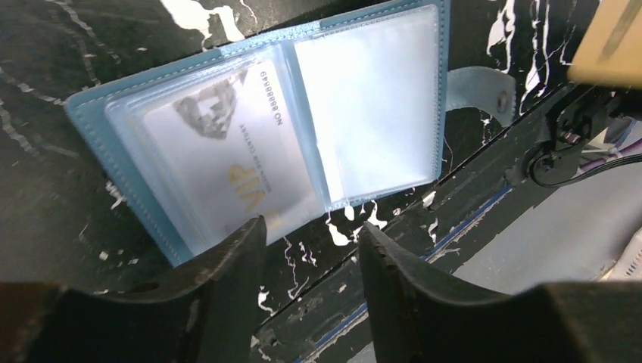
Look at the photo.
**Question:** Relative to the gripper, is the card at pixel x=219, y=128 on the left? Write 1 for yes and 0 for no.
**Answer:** 1

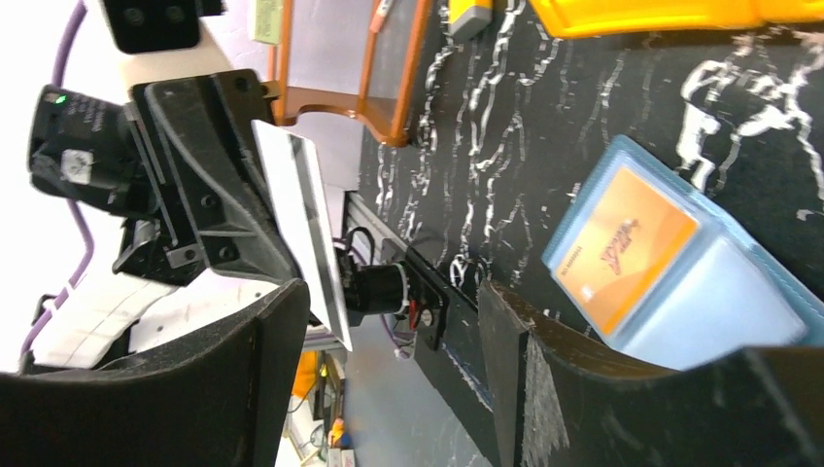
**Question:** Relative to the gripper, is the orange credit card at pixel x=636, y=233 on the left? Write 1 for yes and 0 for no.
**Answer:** 0

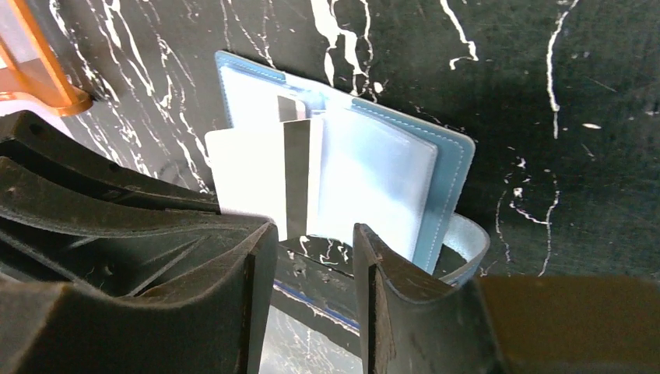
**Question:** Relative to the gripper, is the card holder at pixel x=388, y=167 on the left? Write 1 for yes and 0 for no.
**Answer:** 0

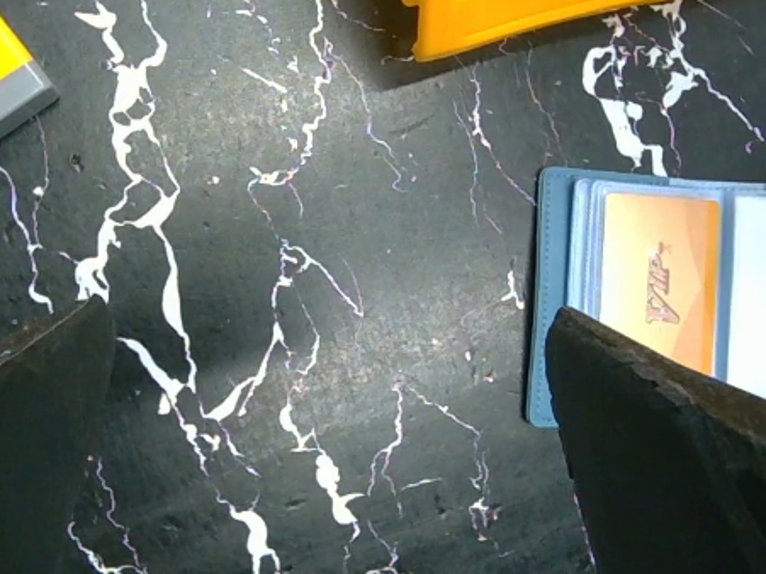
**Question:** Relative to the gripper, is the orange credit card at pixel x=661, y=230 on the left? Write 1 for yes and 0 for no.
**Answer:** 0

